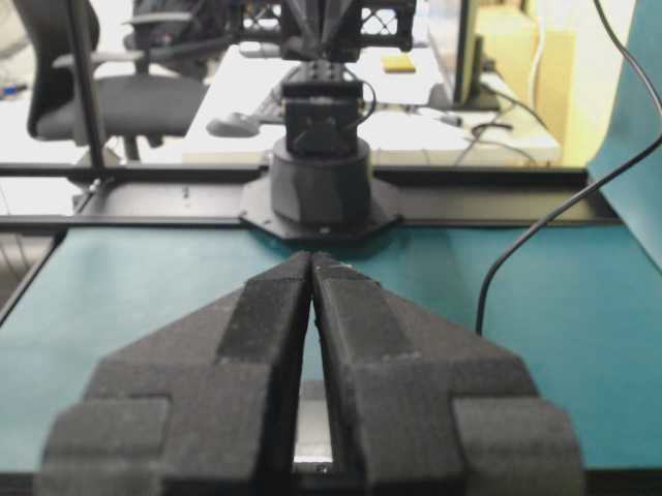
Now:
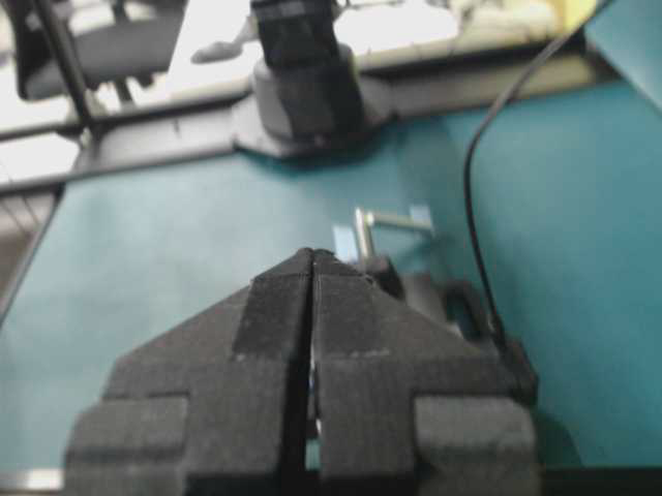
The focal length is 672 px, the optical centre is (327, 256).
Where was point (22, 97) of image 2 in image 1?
[31, 134]
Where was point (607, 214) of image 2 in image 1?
[597, 352]
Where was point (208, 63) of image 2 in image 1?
[223, 136]
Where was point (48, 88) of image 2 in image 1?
[57, 130]
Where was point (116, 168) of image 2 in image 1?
[120, 222]
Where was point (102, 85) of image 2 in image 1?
[113, 138]
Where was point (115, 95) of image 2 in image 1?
[123, 151]
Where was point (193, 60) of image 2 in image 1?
[209, 128]
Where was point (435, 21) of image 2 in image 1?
[445, 133]
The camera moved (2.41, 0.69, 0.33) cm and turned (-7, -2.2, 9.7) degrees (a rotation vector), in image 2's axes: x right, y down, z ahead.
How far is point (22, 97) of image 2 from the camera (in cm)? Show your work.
Match in image 1: (31, 134)
Lens distortion: small
Without the rotation = (31, 134) rotated by (7, 2.2, -9.7) degrees = (31, 101)
Shift in x = 31 - 22 = 9 px, too small to triangulate
Depth ≈ 181.7 cm
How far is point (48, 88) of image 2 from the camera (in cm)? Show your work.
Match in image 1: (57, 130)
Lens distortion: small
Without the rotation = (57, 130) rotated by (7, 2.2, -9.7) degrees = (55, 92)
Shift in x = 55 - 48 = 7 px, too small to triangulate
Depth ≈ 179.1 cm
